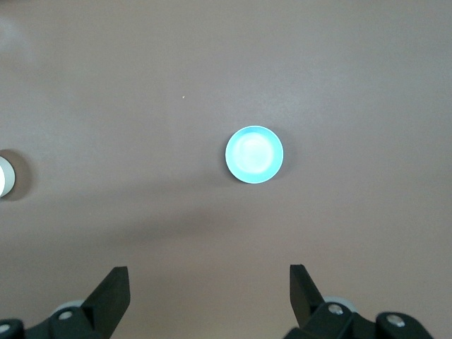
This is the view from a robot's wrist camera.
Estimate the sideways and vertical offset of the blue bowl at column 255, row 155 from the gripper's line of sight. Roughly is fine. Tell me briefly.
I'd say 3 in right and 2 in up.
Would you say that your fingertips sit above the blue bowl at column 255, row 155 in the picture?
No.
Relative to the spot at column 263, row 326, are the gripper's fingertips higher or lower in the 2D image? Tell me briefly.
In the 2D image, the gripper's fingertips appear higher than the spot at column 263, row 326.
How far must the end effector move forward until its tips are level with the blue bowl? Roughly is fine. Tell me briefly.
17 in in the pointing direction.
